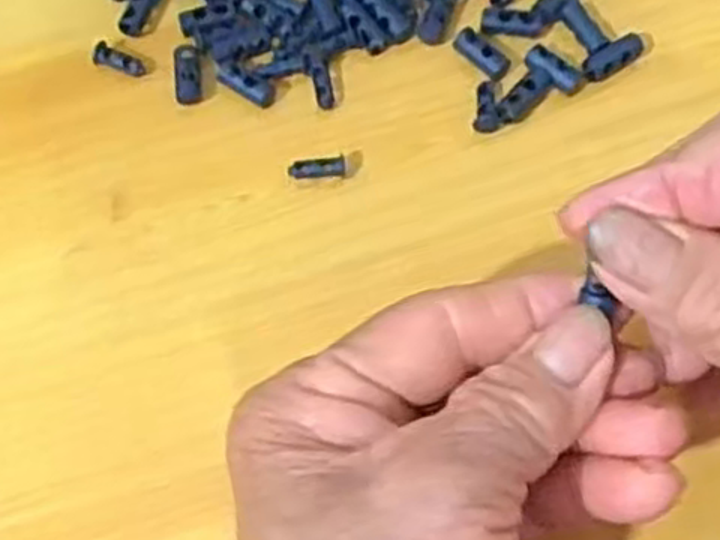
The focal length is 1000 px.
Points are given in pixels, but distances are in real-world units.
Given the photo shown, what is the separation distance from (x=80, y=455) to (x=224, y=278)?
0.062m

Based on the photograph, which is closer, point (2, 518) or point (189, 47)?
point (2, 518)

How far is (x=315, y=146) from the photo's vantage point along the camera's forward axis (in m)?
0.298

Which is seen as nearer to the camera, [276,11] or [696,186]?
[696,186]

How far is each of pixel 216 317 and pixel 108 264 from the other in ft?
0.117

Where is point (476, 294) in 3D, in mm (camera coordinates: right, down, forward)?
(25, 5, 220)

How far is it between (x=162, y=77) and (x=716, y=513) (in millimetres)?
197

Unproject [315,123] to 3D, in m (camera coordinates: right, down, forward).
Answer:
(-0.013, -0.044, 0.301)

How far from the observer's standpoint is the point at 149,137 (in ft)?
0.979

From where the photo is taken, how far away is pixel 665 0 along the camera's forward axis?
1.049 ft

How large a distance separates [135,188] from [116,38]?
0.052 metres

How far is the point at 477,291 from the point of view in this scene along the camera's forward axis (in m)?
0.221

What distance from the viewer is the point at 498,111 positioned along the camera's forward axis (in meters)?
0.299

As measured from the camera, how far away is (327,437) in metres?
0.204

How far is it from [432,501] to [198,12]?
0.187m

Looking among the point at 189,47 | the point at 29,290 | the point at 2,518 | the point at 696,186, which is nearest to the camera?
the point at 696,186

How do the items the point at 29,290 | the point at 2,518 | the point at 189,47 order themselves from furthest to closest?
1. the point at 189,47
2. the point at 29,290
3. the point at 2,518

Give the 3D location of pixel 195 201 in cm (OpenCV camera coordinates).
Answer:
(-4.8, -2.0, 29.0)

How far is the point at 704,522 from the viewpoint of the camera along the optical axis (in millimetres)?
253

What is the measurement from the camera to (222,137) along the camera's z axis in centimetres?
29.9

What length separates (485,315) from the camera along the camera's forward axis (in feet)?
0.719

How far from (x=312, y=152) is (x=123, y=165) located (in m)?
0.057
